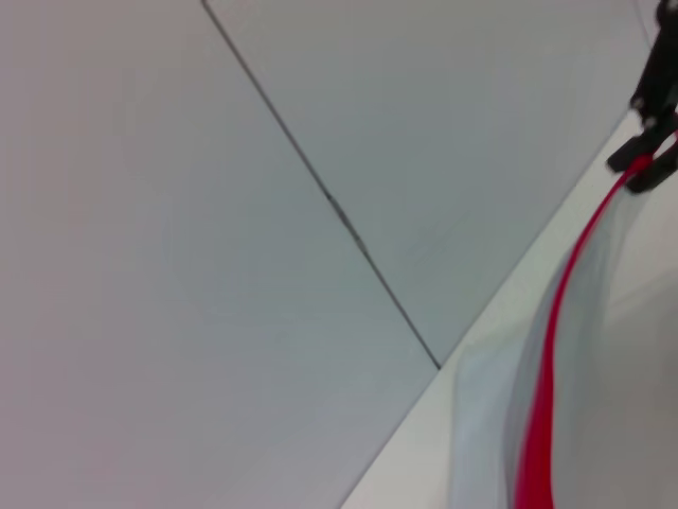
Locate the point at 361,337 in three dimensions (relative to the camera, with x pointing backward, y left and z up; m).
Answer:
(-0.456, -0.021, -0.057)

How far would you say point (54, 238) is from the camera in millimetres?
325

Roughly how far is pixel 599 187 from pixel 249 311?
0.359m

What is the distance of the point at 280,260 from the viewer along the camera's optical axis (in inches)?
16.06

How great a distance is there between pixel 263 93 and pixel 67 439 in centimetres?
22.2

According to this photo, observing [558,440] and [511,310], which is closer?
[558,440]

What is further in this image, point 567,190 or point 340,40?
point 567,190

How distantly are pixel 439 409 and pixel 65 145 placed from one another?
0.309m

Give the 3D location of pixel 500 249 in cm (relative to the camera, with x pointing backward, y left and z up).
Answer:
(-54.5, -14.2, 0.6)

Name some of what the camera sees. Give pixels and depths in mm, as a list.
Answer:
- zipper (551, 362): 453 mm

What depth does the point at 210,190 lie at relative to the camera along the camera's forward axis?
1.228 feet

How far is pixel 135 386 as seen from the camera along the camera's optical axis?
1.172 feet

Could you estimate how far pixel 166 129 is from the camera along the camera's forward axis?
1.166 ft

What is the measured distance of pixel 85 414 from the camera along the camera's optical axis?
34.2 centimetres

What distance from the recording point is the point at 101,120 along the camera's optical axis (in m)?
0.334

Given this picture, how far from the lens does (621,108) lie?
2.127 feet

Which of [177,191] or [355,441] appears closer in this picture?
[177,191]

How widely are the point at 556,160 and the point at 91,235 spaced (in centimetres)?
41.7
